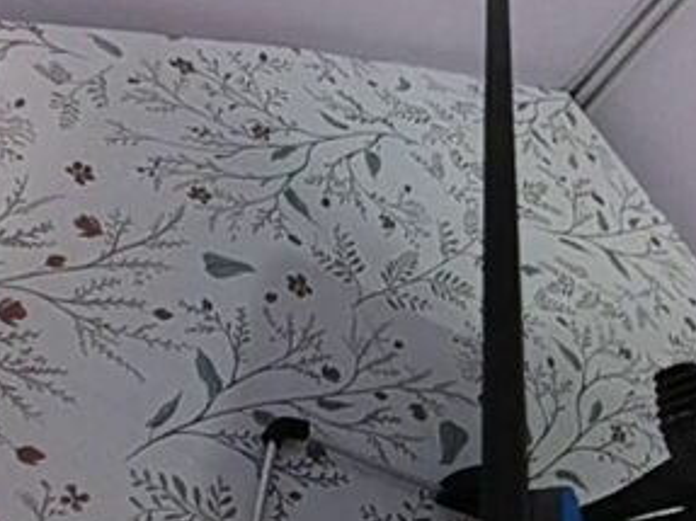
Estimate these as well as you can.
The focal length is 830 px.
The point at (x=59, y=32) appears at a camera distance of 52.0 cm.
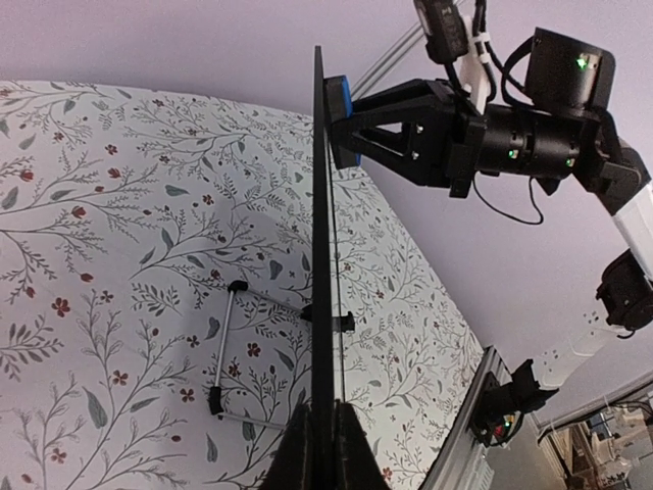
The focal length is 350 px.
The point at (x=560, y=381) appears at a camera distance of 46.4 cm.
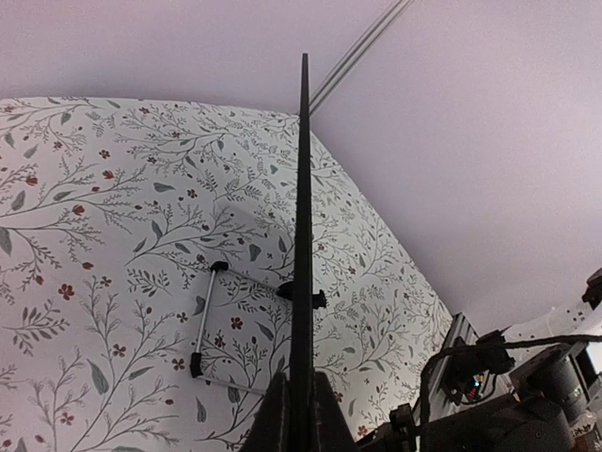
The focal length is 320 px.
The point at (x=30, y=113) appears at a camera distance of 33.0 cm.
